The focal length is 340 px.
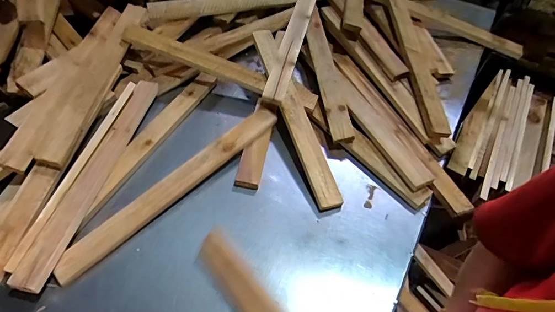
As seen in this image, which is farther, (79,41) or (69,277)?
(79,41)

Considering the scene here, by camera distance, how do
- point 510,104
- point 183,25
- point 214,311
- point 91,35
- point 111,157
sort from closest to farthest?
point 214,311, point 111,157, point 91,35, point 183,25, point 510,104

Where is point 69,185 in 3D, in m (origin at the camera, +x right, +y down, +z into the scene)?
(-0.404, 0.057, 0.665)

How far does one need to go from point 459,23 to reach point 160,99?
3.077 ft

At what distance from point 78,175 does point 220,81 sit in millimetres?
407

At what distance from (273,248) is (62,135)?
0.499 metres

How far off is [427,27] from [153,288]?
106.1 cm

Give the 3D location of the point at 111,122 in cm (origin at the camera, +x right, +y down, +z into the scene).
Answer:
(-36.9, -7.4, 76.1)

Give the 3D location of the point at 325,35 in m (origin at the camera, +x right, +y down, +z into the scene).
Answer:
(0.139, -0.348, 0.986)

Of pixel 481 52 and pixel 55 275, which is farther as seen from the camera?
pixel 481 52

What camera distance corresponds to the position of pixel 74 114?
0.746 meters

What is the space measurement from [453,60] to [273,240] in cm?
80.5

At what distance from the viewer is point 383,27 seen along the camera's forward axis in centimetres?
105.5

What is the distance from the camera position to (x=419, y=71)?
87.8 centimetres

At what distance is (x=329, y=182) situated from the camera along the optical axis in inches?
28.07

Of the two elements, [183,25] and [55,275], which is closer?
[55,275]

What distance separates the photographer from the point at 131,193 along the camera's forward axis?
2.355 ft

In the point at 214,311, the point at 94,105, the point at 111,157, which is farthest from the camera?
the point at 94,105

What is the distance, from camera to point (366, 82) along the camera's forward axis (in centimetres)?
89.0

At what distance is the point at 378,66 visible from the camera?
88.7 cm

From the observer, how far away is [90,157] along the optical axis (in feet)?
2.317

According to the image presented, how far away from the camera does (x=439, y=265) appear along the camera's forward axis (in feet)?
4.333

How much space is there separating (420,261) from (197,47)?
3.608 feet
